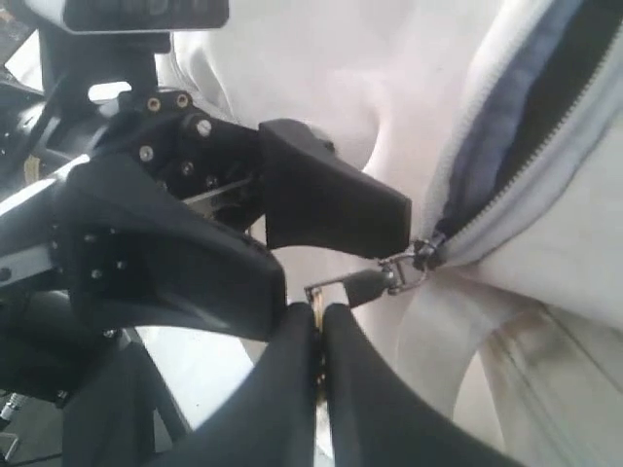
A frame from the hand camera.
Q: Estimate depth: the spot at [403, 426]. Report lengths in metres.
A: Estimated at 0.067 m.
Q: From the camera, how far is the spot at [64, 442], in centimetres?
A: Maybe 46.3 cm.
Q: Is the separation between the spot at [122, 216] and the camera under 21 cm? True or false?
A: true
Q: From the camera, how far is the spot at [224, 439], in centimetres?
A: The camera is 6.5 cm from the spot at [224, 439].
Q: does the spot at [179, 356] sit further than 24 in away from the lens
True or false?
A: false
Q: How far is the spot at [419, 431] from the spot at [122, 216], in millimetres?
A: That's roughly 93 mm.
